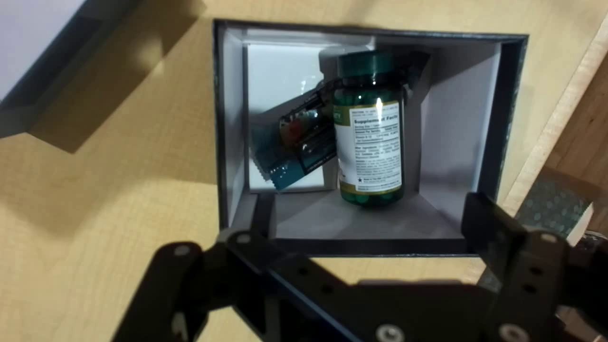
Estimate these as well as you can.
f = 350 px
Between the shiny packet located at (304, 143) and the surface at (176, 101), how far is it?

approximately 4.3 in

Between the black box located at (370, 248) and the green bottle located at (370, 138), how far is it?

approximately 3.2 in

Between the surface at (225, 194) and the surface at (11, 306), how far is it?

approximately 11.1 in

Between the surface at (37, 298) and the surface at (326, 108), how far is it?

approximately 12.4 in

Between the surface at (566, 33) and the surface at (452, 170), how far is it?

approximately 6.3 in

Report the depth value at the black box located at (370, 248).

approximately 7.8 in

